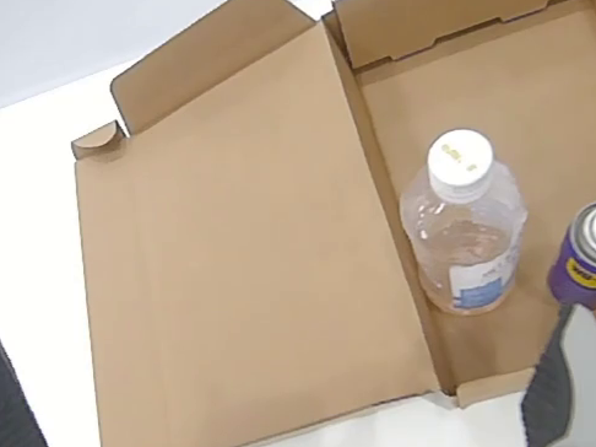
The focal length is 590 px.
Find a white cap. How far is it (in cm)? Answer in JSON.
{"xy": [461, 157], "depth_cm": 27.4}
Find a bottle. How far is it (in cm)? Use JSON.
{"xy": [461, 211], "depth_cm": 29.6}
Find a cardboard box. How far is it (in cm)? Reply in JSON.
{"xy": [249, 269], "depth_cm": 44.9}
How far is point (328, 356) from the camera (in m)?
0.40
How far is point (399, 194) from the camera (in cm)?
47.6
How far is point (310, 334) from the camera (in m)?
0.41
